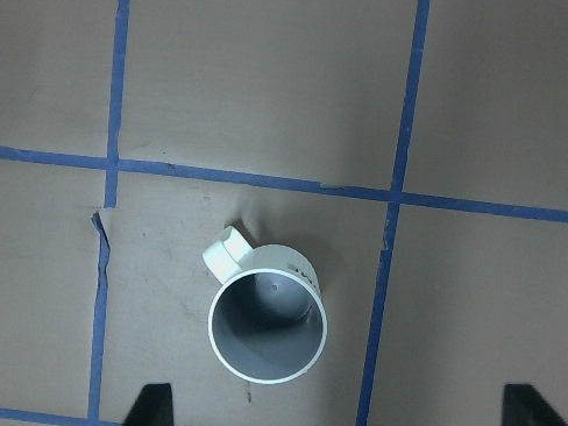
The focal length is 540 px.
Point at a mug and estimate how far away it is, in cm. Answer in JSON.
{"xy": [267, 314], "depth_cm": 47.5}
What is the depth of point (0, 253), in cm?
47.2
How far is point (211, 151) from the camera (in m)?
0.46
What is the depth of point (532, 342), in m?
0.48
